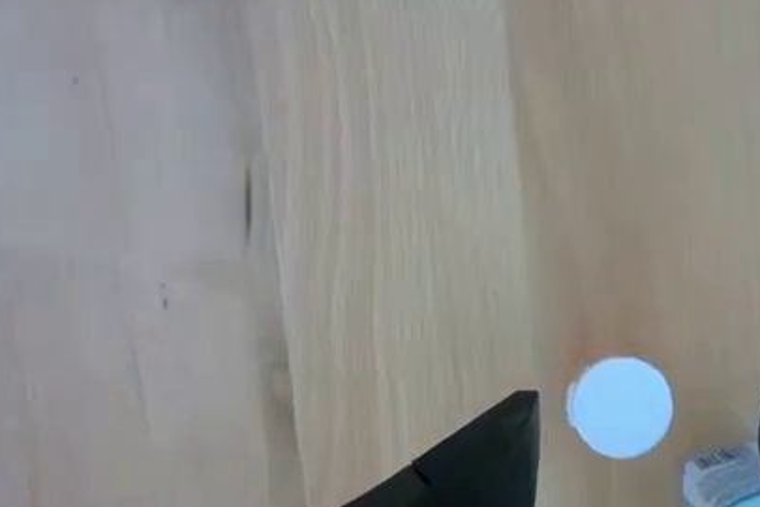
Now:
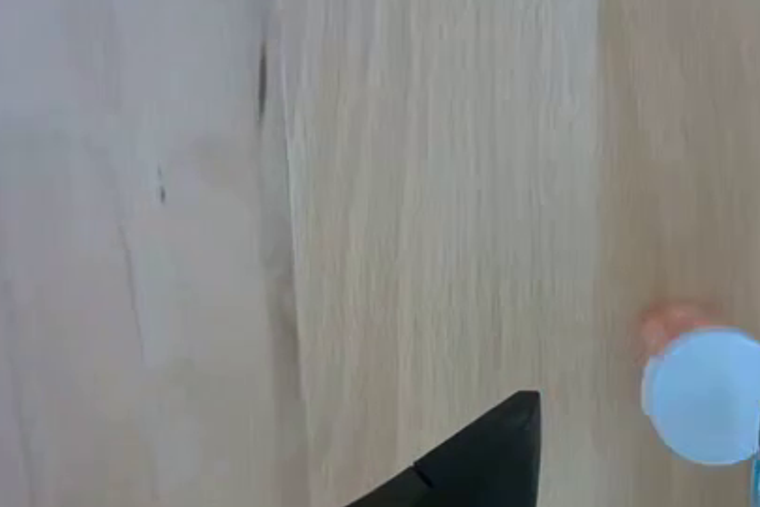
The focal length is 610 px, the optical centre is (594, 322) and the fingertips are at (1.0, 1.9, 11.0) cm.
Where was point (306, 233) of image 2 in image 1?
[297, 319]
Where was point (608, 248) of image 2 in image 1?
[540, 306]
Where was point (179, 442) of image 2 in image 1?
out of view
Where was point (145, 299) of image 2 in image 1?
[149, 392]
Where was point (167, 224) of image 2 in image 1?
[169, 327]
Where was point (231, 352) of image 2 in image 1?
[229, 430]
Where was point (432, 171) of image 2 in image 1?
[396, 257]
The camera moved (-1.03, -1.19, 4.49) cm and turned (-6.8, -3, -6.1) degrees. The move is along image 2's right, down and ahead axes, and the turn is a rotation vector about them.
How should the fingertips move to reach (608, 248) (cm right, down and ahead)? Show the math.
Match in image 1: (540, 306)
Lens distortion: small
Without the rotation = (540, 306) rotated by (6.8, 3, 6.1) degrees = (578, 229)
Disparity in x = 578 - 608 = -30 px
Pixels from centre = 578 - 594 = -16 px
Depth = (focal length * move right - pixels from centre * move ahead) / disparity = (610 * (-1.03) - (-16) * 4.49) / (-30) = (-628.3 - (-71.84)) / (-30) = -556.46 / (-30) = 18.5 cm
Right of the camera = (x - centre x) * depth / focal length = (608 - 594) * 18.5 / 610 = 0.4 cm
Down from the camera = (y - centre y) * depth / focal length = (248 - 322) * 18.5 / 610 = -2.2 cm
Offset = (right, down, depth) - fingertips = (0.4, -2.2, 18.5) - (1.0, 1.9, 11.0) = (-0.6, -4.1, 7.5) cm
Would the fingertips close on that exact spot? no
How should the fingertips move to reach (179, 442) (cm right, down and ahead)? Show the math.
Match in image 1: out of view, so can't triangulate
Depth by eye: about 22.7 cm
Right of the camera: about -15.7 cm
Down from the camera: about 4.5 cm
Offset = (right, down, depth) - fingertips = (-15.7, 4.5, 22.7) - (1.0, 1.9, 11.0) = (-16.7, 2.6, 11.7) cm
Would the fingertips close on that exact spot? no
